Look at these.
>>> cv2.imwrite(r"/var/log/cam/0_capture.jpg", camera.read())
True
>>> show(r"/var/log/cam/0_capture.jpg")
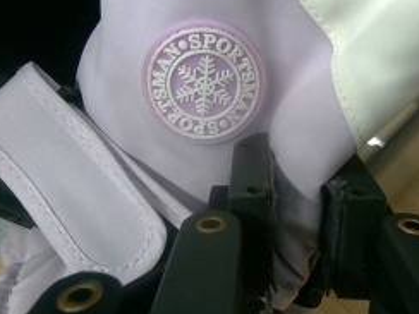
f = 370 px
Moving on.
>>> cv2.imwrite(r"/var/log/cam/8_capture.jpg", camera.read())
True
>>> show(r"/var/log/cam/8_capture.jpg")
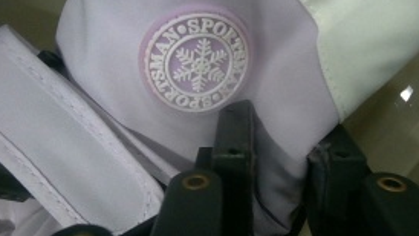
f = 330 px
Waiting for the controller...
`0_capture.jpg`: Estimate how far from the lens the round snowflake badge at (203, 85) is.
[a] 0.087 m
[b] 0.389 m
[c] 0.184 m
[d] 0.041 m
a
